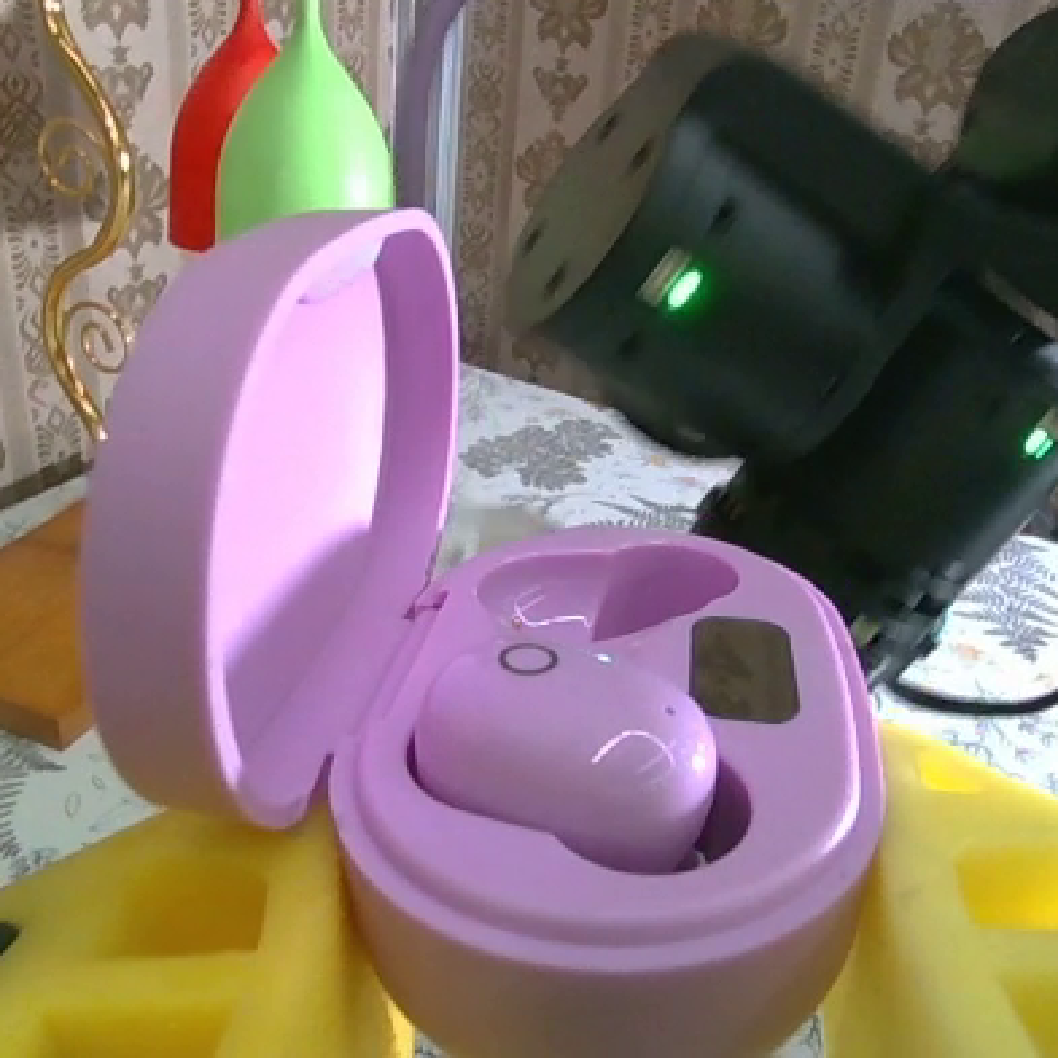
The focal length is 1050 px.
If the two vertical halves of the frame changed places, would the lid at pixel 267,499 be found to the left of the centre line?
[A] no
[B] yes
A
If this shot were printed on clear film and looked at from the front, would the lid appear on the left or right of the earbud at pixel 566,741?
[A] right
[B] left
B
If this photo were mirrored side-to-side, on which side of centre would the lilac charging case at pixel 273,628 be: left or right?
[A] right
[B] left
A
